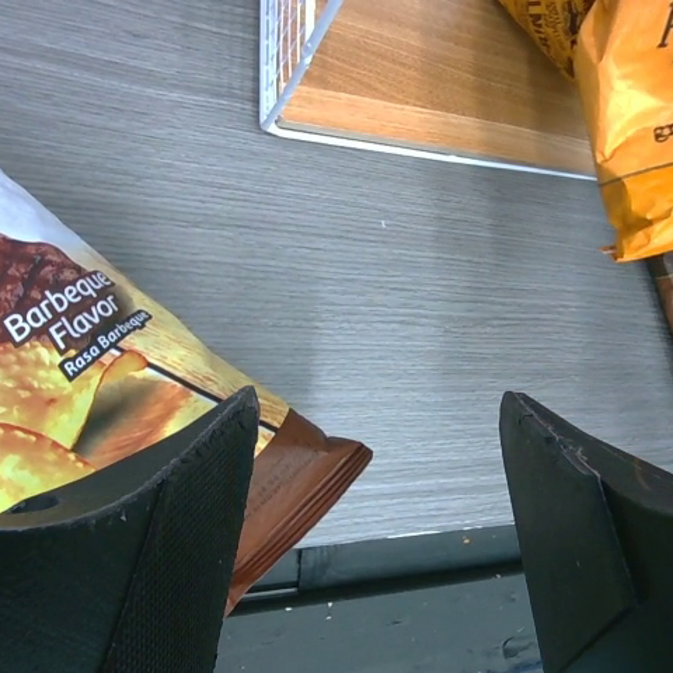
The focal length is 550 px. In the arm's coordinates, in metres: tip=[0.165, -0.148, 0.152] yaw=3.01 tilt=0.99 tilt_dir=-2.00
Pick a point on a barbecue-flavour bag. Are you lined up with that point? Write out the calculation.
Barbecue-flavour bag: pixel (59, 393)
Spot straight below the gripper: (271, 388)
Error right in the image ≈ -0.082 m
Error up in the image ≈ 0.003 m
Image right, in the arm's axes = (cos(yaw), sin(yaw)) = (cos(3.01), sin(3.01)) = (-0.991, 0.131)
Image up, in the arm's axes = (-sin(yaw), cos(yaw)) = (-0.131, -0.991)
Move = error right · image right + error up · image up = -0.082 · (-0.991, 0.131) + 0.003 · (-0.131, -0.991) = (0.081, -0.014) m
Target = tip + move = (0.165, -0.148) + (0.081, -0.014) = (0.246, -0.162) m
Distance to move = √(0.081² + (-0.014)²) = 0.082 m
Lined up (within 0.02 m)? 0.082 ≥ 0.02, so no
